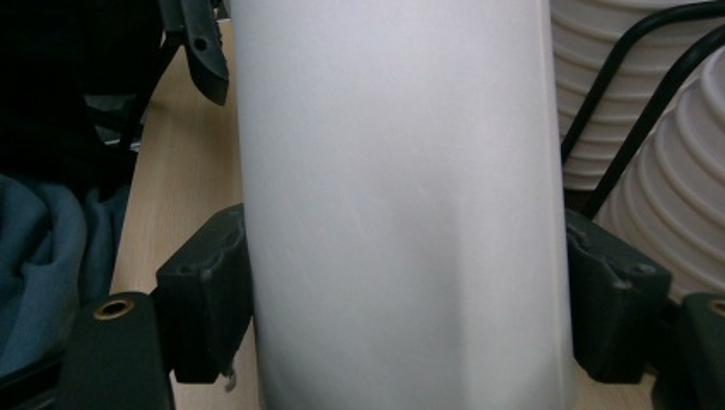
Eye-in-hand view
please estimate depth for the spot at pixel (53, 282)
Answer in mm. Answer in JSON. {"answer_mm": 198}
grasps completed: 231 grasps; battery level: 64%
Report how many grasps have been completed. 231 grasps
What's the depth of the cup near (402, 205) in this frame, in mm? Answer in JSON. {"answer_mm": 62}
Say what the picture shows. A smooth white object sits between two black gripper fingers above a light wood-look surface, with pale ribbed stacks and black rods on the right and blue fabric on the left.
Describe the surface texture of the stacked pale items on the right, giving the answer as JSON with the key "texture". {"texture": "ribbed with repeated curved ridges"}
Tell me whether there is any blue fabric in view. Yes, there is.
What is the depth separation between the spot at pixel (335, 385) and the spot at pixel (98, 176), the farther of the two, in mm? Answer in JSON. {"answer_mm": 236}
